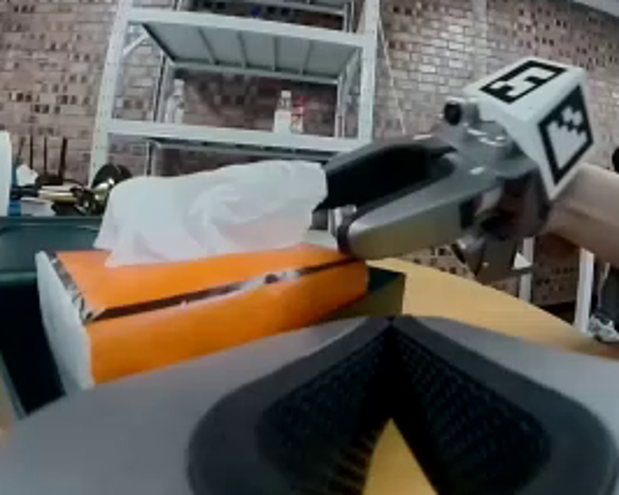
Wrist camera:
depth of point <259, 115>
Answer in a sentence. Seen from the camera, point <259, 115> lies at a depth of 172 cm.
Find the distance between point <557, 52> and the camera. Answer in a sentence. Point <557, 52> appears at a camera distance of 177 cm.
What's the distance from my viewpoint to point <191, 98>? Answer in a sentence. The camera is separated from point <191, 98> by 169 cm.
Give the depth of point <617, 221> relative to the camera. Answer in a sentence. Measured from the camera, point <617, 221> is 20 cm away.
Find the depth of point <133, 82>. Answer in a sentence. The camera is separated from point <133, 82> by 167 cm.
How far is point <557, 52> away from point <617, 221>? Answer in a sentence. Measured in 3D, the distance from point <557, 52> to point <617, 221> is 251 cm.
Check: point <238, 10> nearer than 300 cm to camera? Yes.
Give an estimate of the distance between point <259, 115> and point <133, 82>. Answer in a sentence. Measured in 3D, the distance from point <259, 115> to point <133, 82> is 71 cm.
